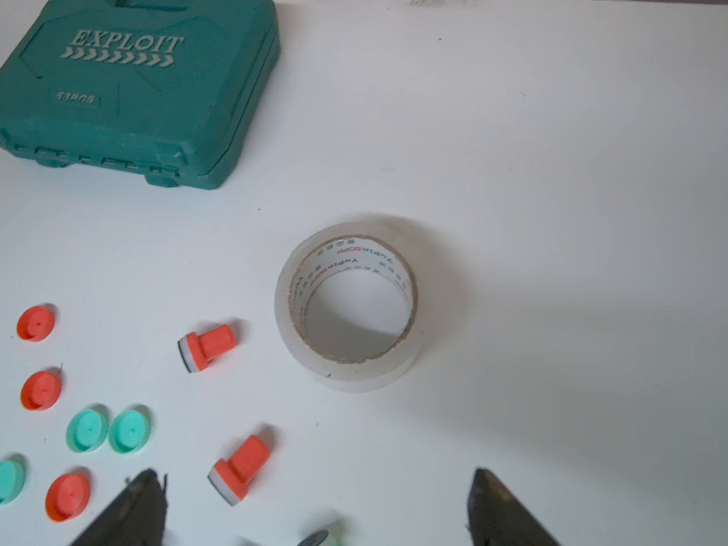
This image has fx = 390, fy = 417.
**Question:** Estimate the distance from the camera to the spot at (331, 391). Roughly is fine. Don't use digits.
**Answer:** Twenty-six centimetres

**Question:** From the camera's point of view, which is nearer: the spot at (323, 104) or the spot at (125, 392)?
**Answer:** The spot at (125, 392)

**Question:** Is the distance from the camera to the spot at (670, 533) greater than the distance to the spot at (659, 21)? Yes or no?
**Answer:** No

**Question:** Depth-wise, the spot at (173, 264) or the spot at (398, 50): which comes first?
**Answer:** The spot at (173, 264)

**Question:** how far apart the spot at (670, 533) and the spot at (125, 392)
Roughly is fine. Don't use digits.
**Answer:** Thirty-four centimetres

